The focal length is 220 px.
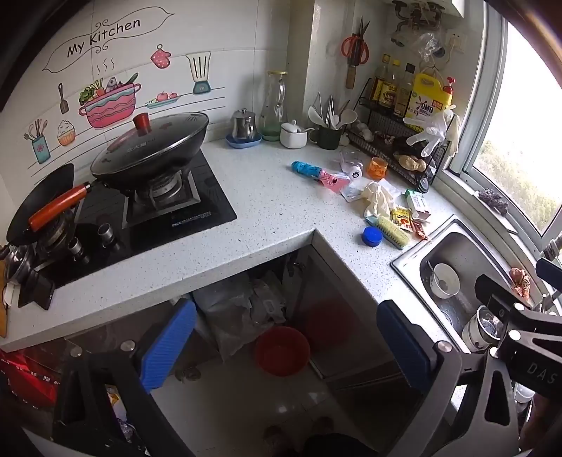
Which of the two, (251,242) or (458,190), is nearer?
(251,242)

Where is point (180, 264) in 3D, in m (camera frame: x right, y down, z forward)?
(-0.194, 0.053, 0.367)

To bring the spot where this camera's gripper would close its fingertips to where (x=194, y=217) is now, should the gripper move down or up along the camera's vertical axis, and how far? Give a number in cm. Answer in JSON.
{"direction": "up", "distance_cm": 7.6}

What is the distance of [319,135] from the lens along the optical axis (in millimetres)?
712

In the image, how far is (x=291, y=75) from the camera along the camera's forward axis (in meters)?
0.643

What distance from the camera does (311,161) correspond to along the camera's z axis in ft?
2.165

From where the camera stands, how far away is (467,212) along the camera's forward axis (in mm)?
553

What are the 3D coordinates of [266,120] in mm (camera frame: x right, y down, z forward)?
(-62, -417, 696)

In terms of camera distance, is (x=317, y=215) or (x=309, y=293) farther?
(x=309, y=293)

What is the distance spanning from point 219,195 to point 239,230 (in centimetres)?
12.5

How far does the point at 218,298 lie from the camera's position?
2.176 feet

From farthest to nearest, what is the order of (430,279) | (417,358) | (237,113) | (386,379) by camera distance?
(237,113) > (430,279) > (386,379) > (417,358)

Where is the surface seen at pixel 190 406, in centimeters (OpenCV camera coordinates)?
(-44.6, 81.3, 71.8)

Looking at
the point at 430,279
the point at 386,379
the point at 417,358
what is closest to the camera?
the point at 417,358

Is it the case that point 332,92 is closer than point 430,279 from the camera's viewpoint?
No

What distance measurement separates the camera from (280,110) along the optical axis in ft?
2.210

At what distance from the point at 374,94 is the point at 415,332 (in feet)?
2.843

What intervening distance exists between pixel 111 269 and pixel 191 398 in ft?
2.717

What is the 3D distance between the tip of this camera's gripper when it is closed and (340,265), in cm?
30.2

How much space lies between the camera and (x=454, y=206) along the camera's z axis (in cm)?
59.5

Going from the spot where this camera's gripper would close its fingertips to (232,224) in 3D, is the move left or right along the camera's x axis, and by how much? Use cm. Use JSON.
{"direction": "left", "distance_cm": 10.8}

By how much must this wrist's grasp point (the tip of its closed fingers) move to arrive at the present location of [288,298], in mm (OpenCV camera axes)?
(17, 201, 663)

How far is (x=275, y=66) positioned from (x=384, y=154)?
530 mm

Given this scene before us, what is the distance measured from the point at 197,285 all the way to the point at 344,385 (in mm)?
684

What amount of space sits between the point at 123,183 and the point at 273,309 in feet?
2.436

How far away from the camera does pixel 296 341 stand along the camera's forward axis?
840mm

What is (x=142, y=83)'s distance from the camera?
447 mm
